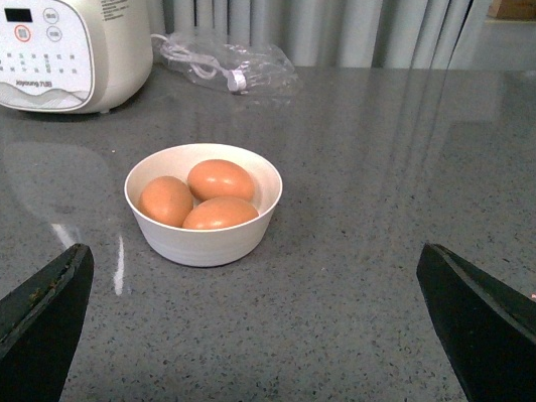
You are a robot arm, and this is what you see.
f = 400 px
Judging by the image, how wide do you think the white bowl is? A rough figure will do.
Approx. 11 cm.
